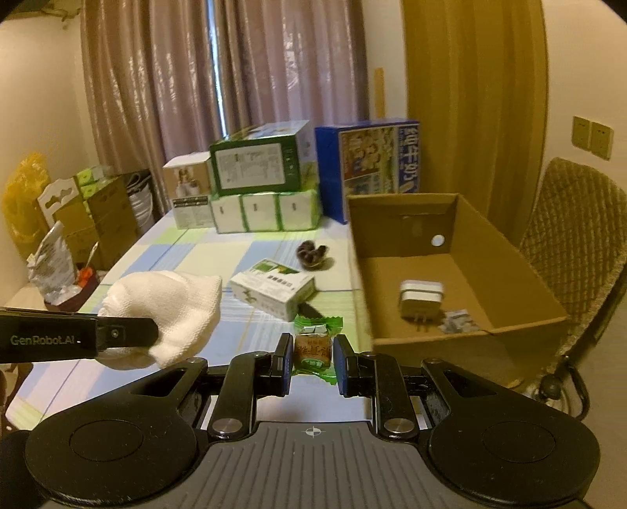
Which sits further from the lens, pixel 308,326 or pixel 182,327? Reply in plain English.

It's pixel 182,327.

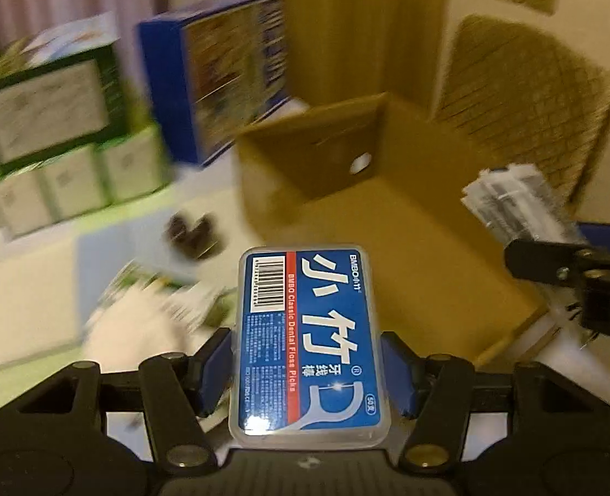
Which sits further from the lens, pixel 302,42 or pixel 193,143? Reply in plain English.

It's pixel 302,42.

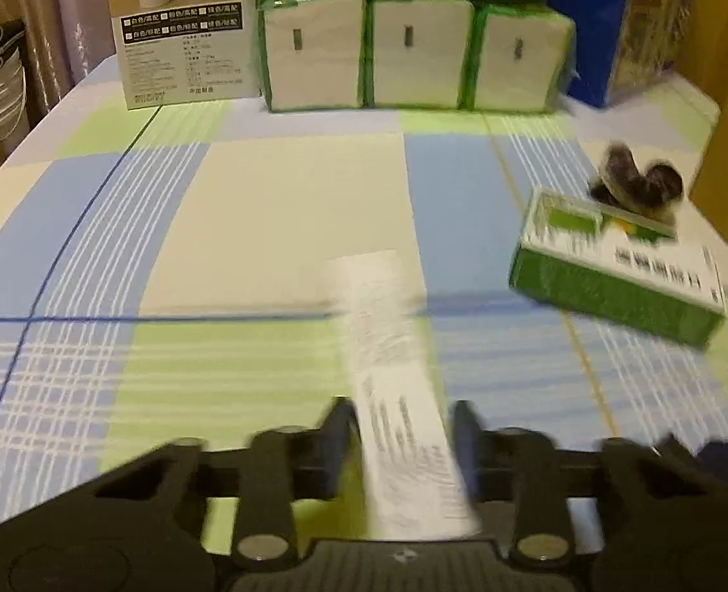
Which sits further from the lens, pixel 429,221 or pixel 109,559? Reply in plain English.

It's pixel 429,221.

